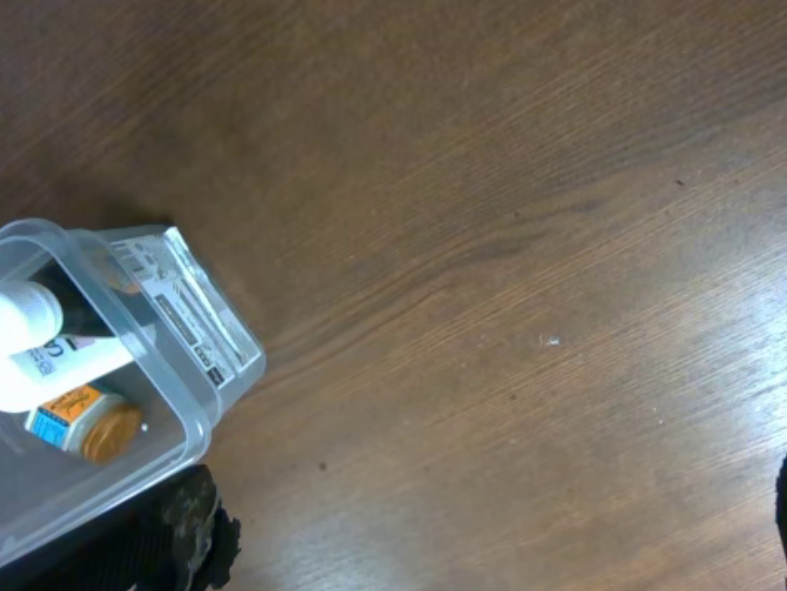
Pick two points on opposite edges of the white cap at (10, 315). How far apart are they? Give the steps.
Real size ≈ 2.9 cm
Opposite edges: (0, 284), (22, 350)
Apparent size = sqrt((22 - 0)^2 + (350 - 284)^2) = 70 px
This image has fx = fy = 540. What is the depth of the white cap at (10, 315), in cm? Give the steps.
Depth = focal length * real size / apparent size = 540 * 2.9 / 70 = 22.4 cm
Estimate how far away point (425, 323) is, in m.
0.335
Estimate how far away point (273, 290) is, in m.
0.337
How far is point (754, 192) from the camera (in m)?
0.300
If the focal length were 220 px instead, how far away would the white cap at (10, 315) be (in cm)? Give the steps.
Depth = focal length * real size / apparent size = 220 * 2.9 / 70 = 9.1 cm
